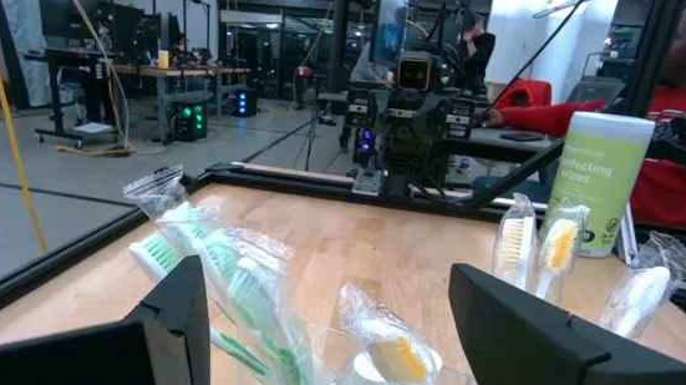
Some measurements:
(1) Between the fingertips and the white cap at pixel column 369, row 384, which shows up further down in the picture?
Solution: The white cap at pixel column 369, row 384
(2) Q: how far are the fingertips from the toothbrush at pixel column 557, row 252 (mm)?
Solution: 169 mm
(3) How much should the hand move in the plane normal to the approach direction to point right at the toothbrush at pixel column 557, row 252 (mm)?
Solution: Right: 119 mm / down: 47 mm
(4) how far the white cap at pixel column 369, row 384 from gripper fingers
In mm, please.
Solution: 128 mm
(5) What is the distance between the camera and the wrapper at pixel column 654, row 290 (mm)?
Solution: 208 mm
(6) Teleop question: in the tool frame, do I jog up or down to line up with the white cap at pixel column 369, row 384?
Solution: Down
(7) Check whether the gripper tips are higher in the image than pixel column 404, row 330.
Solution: Yes
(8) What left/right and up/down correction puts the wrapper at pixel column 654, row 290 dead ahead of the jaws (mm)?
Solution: Right: 159 mm / down: 56 mm
